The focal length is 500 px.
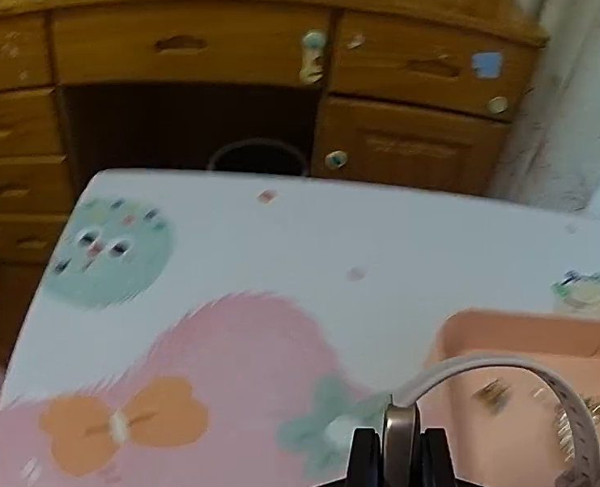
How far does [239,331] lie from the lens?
1.090ft

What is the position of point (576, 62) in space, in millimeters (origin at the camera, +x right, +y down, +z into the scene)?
(401, -292, 639)

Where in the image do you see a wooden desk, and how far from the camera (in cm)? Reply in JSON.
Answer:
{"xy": [231, 55], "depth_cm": 77.7}

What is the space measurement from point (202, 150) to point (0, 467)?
1.116 metres

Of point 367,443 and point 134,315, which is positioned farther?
point 134,315

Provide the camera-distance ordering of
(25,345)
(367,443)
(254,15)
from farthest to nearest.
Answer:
1. (254,15)
2. (25,345)
3. (367,443)

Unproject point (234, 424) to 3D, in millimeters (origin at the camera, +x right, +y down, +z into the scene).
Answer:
(-42, 106, 283)

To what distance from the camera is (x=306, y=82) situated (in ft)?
2.640

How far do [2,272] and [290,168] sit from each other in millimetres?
803

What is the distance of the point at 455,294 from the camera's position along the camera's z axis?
36.7 cm

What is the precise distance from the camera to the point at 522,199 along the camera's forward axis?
0.793 m

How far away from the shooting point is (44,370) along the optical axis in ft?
0.985

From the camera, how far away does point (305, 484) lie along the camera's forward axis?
25.7 centimetres

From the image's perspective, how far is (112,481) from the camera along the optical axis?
9.87 inches

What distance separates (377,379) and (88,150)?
2.919ft

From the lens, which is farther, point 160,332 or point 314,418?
point 160,332

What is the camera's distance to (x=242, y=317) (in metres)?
0.340

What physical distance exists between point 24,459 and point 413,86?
0.756 meters
